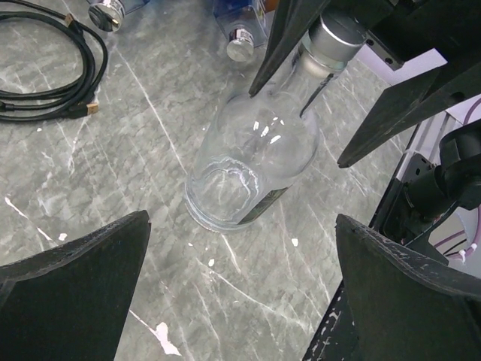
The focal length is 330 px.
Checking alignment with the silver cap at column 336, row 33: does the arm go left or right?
right
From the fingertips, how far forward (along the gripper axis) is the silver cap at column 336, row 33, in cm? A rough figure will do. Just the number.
10
